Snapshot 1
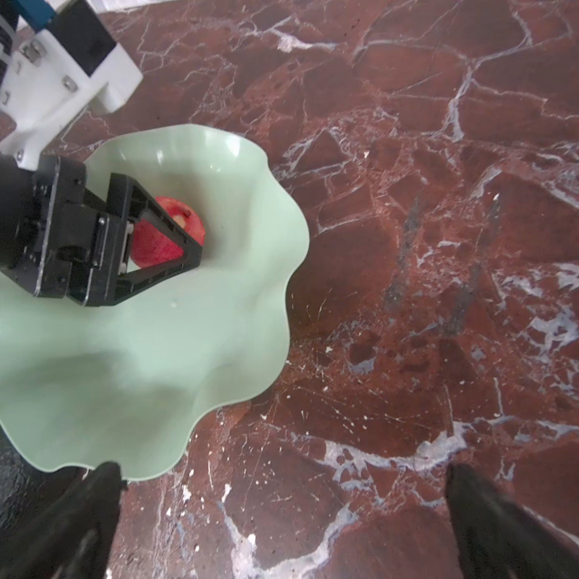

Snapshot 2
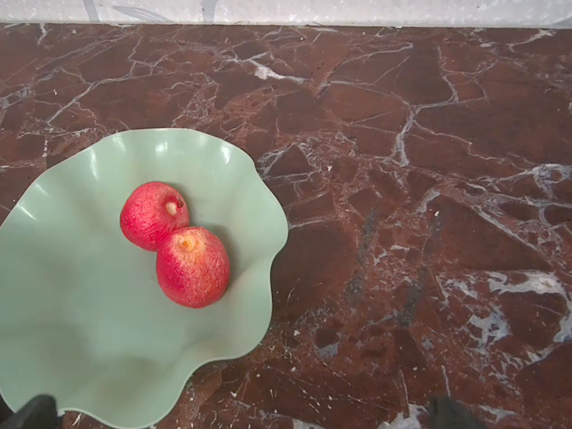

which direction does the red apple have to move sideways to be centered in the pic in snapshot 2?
right

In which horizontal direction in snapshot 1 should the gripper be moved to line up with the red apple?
left

